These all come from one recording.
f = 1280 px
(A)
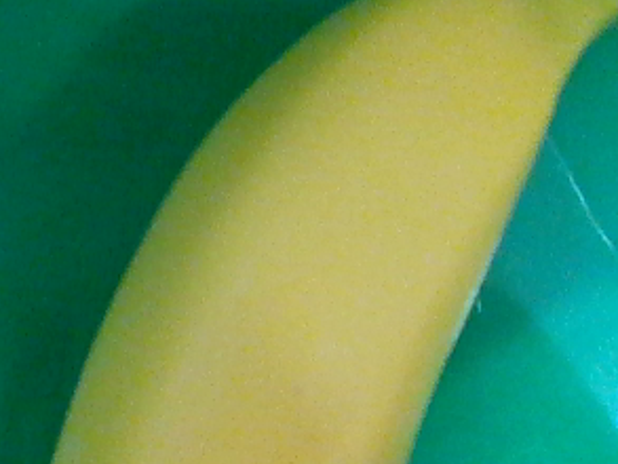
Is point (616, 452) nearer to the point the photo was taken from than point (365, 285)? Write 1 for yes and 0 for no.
0

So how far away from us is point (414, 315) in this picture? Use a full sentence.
The distance between the lens and point (414, 315) is 4 inches.

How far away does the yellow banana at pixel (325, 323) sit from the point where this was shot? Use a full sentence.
The yellow banana at pixel (325, 323) lies at roughly 4 inches from the camera.

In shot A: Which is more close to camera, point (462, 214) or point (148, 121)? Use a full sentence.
Of point (462, 214) and point (148, 121), the camera is closer to point (462, 214).

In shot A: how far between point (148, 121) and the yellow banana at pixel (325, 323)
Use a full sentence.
Taking depth into account, point (148, 121) and the yellow banana at pixel (325, 323) are 2 inches apart.

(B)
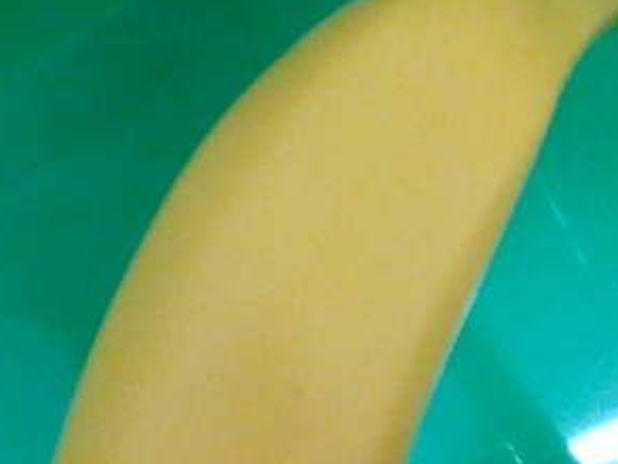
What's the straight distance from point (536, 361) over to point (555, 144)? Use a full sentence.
Going straight from point (536, 361) to point (555, 144) covers 2 inches.

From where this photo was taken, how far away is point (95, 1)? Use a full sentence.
Point (95, 1) appears at a camera distance of 10 inches.

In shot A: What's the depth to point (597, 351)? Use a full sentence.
From the lens, point (597, 351) is about 6 inches away.

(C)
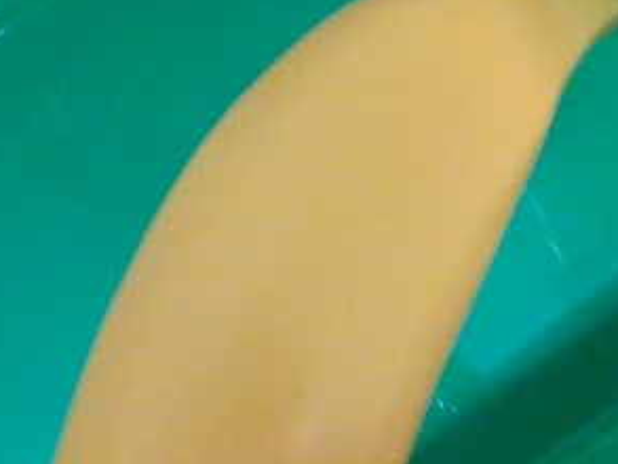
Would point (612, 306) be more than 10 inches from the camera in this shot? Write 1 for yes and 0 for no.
1

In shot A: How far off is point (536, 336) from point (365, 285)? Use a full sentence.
The real-world distance between point (365, 285) and point (536, 336) is approximately 2 inches.

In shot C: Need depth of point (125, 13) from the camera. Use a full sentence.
The camera is separated from point (125, 13) by 17 inches.

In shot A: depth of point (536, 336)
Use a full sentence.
Point (536, 336) is at a depth of 6 inches.

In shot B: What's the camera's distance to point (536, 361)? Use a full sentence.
Point (536, 361) has a depth from the camera of 11 inches.

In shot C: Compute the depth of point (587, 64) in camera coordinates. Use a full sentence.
Looking through the camera, point (587, 64) is about 18 inches away.

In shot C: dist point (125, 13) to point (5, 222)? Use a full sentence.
From point (125, 13) to point (5, 222) it is 3 inches.

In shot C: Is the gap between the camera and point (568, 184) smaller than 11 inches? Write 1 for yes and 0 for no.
0

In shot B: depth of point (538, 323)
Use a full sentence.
Relative to the camera, point (538, 323) sits at a depth of 10 inches.

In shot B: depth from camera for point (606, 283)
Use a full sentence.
The range from the camera to point (606, 283) is 11 inches.

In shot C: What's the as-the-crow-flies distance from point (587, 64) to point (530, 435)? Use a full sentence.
The segment joining point (587, 64) and point (530, 435) has a length of 5 inches.

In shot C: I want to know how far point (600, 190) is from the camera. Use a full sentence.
Relative to the camera, point (600, 190) sits at a depth of 18 inches.

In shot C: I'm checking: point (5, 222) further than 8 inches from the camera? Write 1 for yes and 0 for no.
1

